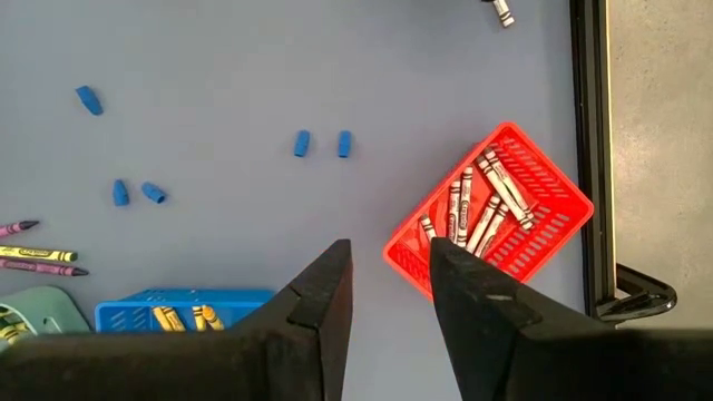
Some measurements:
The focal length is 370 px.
Q1. Tell me whether the red tray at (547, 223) sits left of the fingers.
A1. no

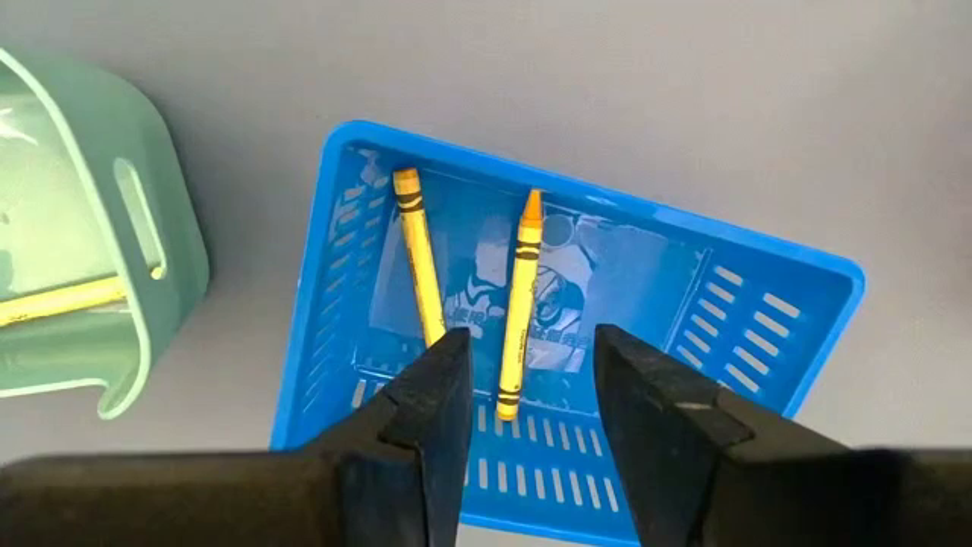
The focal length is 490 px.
Q2. Tell me whether the blue tray at (609, 205) sits left of the fingers.
A2. no

